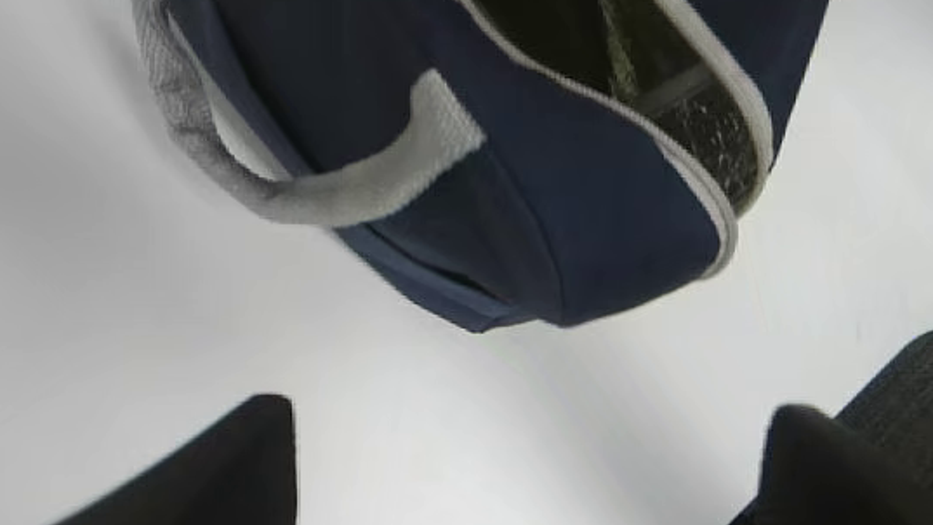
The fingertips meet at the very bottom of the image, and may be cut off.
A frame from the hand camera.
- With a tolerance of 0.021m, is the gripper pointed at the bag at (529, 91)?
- No
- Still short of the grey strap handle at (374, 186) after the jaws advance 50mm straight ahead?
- Yes
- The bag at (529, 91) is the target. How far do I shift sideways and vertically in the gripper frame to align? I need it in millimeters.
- Go 2mm left and 43mm up.
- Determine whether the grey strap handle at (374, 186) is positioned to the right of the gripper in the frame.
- No
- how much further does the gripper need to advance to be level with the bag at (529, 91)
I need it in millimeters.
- Around 98mm forward.
